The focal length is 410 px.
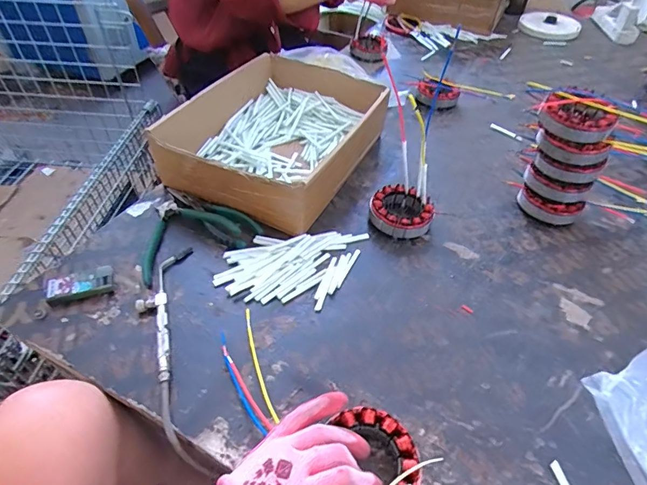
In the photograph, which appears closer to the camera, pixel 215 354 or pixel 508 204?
pixel 215 354

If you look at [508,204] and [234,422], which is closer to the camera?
[234,422]

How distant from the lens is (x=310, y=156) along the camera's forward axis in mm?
653

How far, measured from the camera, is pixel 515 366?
1.404 feet

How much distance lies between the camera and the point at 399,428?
352 millimetres

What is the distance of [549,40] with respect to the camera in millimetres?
1047

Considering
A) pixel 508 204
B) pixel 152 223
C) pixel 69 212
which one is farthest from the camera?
pixel 69 212

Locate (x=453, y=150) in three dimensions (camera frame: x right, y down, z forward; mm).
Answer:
(228, -162, 711)

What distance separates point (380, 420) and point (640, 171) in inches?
25.30

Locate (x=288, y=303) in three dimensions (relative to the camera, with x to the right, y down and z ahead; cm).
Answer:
(-4.1, 7.0, 46.8)

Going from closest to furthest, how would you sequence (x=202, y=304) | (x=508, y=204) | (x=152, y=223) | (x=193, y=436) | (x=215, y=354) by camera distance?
(x=193, y=436) < (x=215, y=354) < (x=202, y=304) < (x=152, y=223) < (x=508, y=204)

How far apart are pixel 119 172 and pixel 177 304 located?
2.246 ft

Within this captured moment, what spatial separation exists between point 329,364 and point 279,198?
208 millimetres

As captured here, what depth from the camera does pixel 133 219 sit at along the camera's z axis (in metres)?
0.547

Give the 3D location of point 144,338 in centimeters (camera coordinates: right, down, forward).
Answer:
(-18.9, 10.1, 42.8)

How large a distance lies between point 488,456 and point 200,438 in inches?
10.17

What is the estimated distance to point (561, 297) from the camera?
494 mm

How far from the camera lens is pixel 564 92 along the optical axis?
1.706 ft

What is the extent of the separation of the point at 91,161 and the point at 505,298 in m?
1.422

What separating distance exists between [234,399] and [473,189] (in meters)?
0.467

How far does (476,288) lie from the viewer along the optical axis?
49.8 cm

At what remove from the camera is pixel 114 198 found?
38.74 inches
